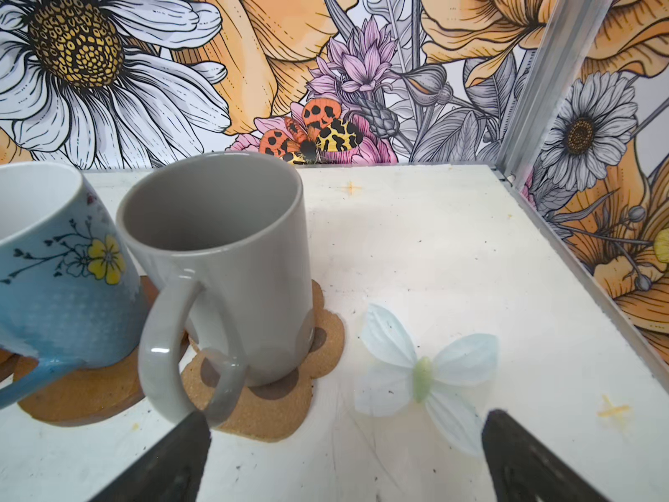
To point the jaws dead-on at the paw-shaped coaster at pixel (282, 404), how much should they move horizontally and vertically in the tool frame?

Left by 1.5 in, down by 2.6 in

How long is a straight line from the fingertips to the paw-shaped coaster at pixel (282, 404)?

Approximately 3.9 in

